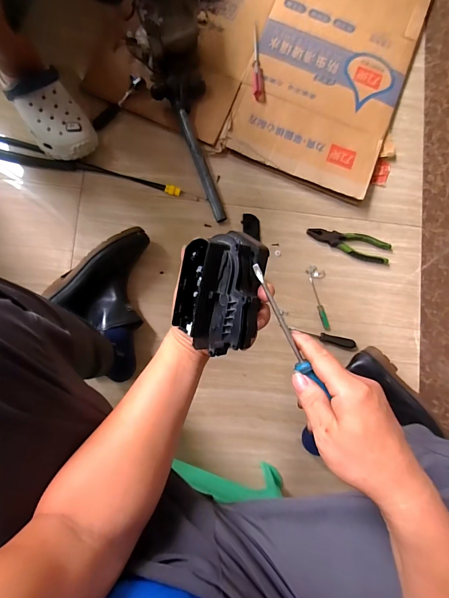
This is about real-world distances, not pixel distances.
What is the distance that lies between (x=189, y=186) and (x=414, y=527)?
0.70m

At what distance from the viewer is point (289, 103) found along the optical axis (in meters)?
0.79

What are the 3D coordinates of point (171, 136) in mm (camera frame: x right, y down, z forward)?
(-121, -370, 755)

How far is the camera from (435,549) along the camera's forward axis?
0.780 ft

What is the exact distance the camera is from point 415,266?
79.3 cm

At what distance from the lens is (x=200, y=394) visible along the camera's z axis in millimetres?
726

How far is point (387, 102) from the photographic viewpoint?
819 mm

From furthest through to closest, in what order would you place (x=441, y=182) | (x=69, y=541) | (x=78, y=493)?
(x=441, y=182) > (x=78, y=493) > (x=69, y=541)

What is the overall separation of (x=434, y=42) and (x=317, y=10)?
1.042 ft

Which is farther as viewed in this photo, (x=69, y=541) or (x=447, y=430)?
(x=447, y=430)

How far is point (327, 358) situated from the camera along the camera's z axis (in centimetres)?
29.0

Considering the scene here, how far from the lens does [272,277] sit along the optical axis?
30.23 inches

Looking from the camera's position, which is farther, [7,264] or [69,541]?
[7,264]

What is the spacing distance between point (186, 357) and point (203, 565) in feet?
0.67

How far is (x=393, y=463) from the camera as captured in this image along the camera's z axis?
249 millimetres

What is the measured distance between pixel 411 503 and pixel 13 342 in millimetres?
346

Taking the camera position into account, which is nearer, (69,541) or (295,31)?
(69,541)

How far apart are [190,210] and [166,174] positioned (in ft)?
0.32

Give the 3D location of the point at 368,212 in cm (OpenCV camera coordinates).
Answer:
(34.7, -20.7, 79.5)

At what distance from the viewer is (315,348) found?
29.9 cm

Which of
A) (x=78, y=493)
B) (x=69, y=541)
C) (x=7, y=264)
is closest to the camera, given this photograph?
(x=69, y=541)

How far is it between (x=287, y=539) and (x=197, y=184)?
668 mm

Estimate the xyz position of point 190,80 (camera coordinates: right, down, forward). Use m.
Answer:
(-0.074, -0.478, 0.725)
